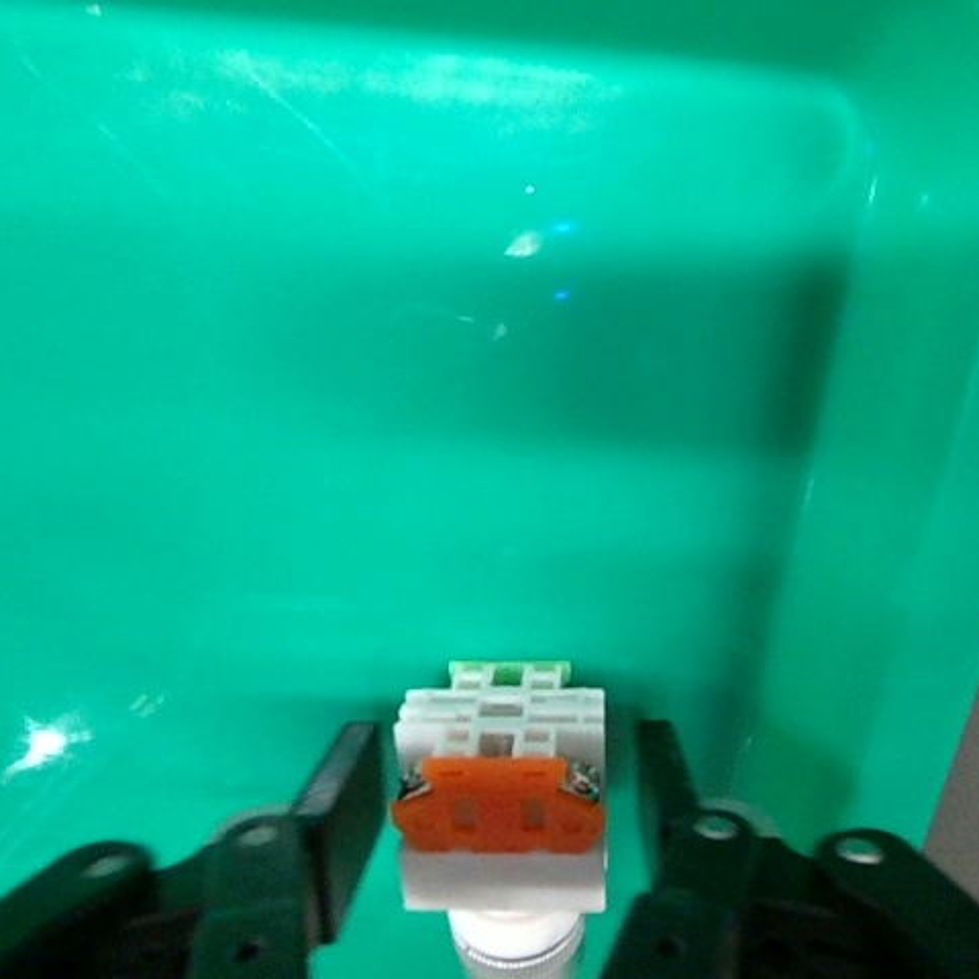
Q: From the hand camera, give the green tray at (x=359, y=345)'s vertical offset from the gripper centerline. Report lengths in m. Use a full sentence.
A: On the wrist cam picture, the green tray is away from where the fingers aim, vertically, by 0.090 m up.
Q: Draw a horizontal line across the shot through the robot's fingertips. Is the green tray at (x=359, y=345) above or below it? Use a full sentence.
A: In the shot, the green tray at (x=359, y=345) is above the robot's fingertips.
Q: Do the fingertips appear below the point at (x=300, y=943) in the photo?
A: No.
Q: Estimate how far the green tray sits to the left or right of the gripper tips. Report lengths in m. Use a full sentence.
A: For the fingers to line up with the green tray, the hand should shift 0.023 m to the left.
